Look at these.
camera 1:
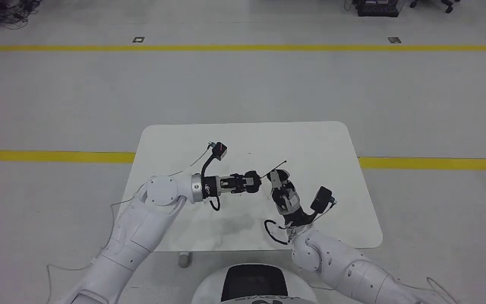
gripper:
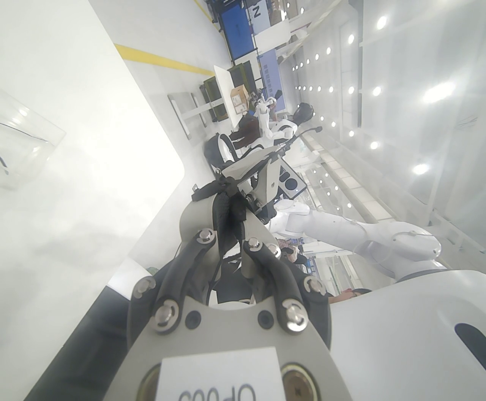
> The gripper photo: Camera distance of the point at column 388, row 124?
~452.8 cm
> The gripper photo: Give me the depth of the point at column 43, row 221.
~24.5 cm
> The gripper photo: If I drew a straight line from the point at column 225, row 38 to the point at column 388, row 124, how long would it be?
~542.0 cm
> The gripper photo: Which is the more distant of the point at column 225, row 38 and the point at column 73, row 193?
The point at column 225, row 38
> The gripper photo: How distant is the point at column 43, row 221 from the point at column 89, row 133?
~18.7 cm
